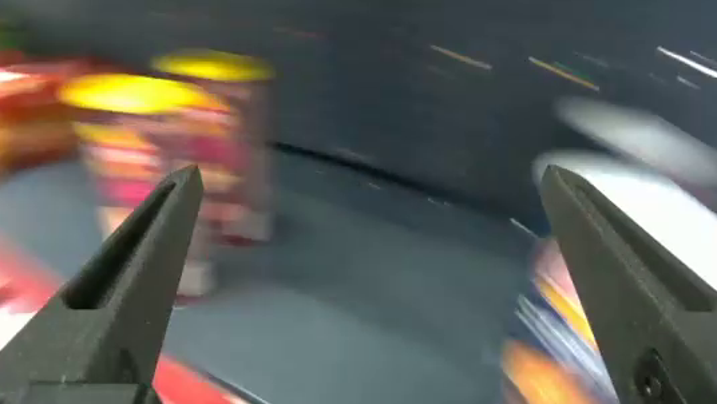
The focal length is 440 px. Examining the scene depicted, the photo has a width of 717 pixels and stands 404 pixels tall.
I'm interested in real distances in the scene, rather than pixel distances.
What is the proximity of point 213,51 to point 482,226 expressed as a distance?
458mm

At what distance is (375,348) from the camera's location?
392 mm

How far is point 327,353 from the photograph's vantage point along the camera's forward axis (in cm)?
38.7

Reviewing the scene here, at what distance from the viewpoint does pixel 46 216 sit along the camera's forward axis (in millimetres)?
520

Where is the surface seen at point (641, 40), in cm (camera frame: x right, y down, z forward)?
(25.7, -14.7, 40.5)

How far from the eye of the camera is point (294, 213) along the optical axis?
53.5cm

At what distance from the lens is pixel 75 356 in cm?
6.6

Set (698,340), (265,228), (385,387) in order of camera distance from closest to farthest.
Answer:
(698,340) → (385,387) → (265,228)

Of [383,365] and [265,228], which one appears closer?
[383,365]

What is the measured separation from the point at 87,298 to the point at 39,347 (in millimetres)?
14

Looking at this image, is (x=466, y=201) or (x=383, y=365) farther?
(x=466, y=201)

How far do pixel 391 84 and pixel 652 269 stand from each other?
47.4 centimetres

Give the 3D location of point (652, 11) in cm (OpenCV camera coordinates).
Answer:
(25.8, -16.8, 39.3)

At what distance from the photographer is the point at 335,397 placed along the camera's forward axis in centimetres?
35.3

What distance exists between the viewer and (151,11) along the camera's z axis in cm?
65.7

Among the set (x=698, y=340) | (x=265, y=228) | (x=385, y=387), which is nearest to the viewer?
(x=698, y=340)

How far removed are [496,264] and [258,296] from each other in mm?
254

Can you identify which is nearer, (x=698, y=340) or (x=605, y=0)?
(x=698, y=340)

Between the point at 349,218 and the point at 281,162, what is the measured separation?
0.500 ft

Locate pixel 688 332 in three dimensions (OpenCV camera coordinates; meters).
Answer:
(0.055, 0.022, 0.076)

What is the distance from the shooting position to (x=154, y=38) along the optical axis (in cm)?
68.3

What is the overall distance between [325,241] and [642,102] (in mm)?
347

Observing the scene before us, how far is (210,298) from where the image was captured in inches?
16.95
